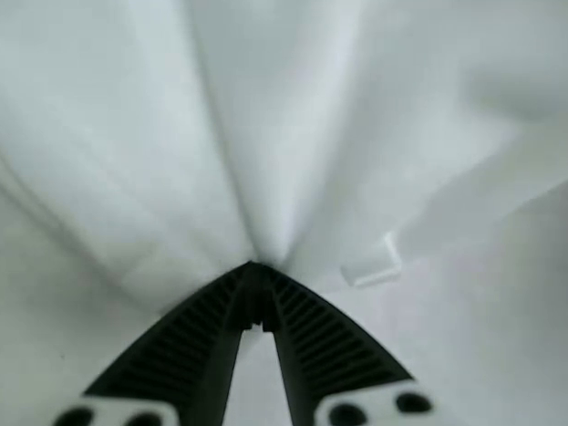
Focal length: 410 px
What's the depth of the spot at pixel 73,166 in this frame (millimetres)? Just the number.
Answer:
132
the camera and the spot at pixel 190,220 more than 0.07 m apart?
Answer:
yes
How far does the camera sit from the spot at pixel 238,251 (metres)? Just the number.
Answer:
0.148
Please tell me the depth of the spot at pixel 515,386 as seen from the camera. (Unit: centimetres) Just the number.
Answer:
13.5
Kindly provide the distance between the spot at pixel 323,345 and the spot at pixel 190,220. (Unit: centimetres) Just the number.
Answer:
6.8
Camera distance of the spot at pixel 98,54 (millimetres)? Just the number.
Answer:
133
